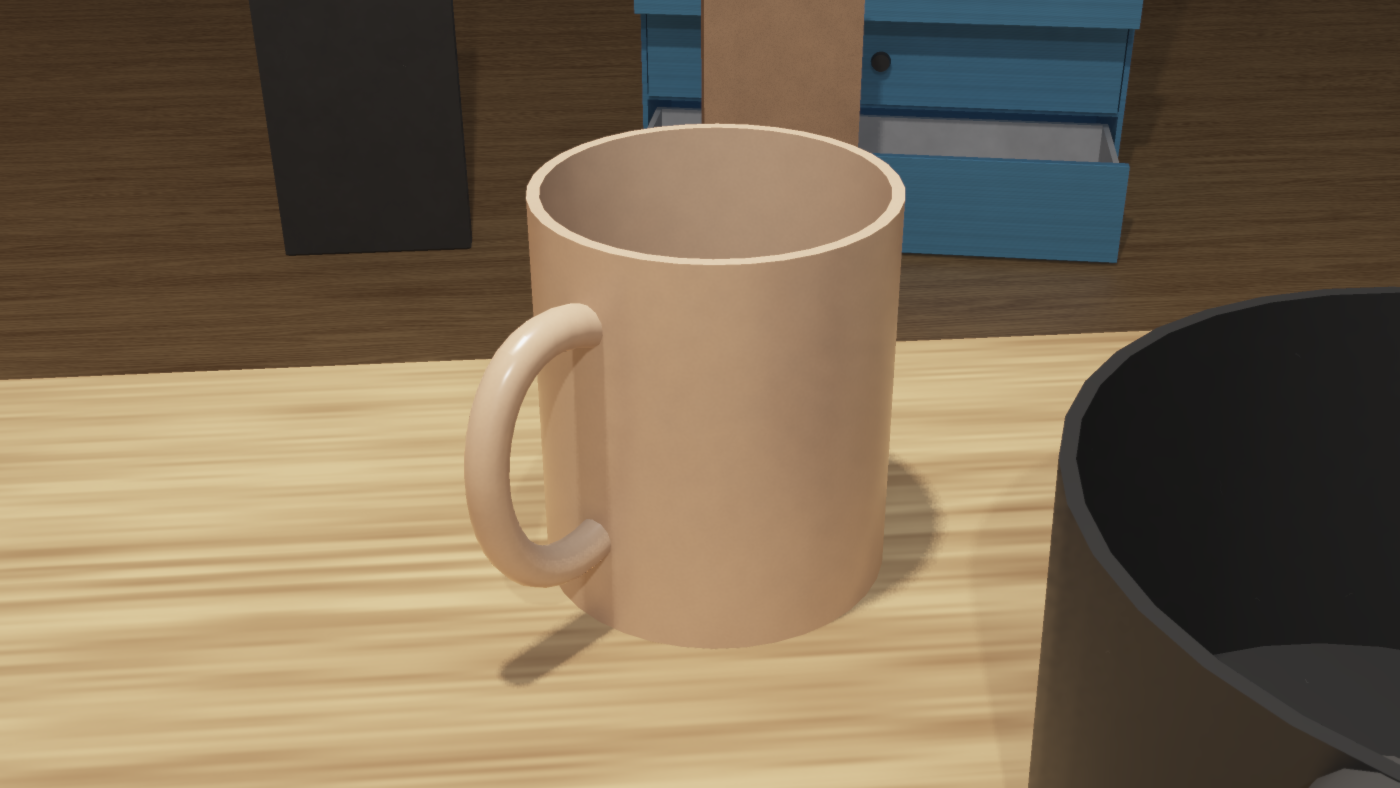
<question>I want to know how far the mug located at <701, 382> is from the camera.
[1] 73.8 cm [2] 34.2 cm</question>
<answer>[2] 34.2 cm</answer>
<question>Please estimate how far the point at <1141, 494> lies from the mug located at <701, 382>.
[1] 20.5 cm [2] 9.7 cm</question>
<answer>[2] 9.7 cm</answer>
<question>Which sits closer to the camera, the point at <586, 307> or the point at <585, 233>, in this frame?
[1] the point at <586, 307> [2] the point at <585, 233></question>
<answer>[1] the point at <586, 307></answer>
<question>Find out if the point at <399, 566> is farther than 80 cm from the camera
[1] Yes [2] No</question>
<answer>[2] No</answer>
<question>Between the point at <1047, 512> and the point at <1141, 494>, which is at greater depth?
[1] the point at <1047, 512> [2] the point at <1141, 494></question>
<answer>[1] the point at <1047, 512></answer>
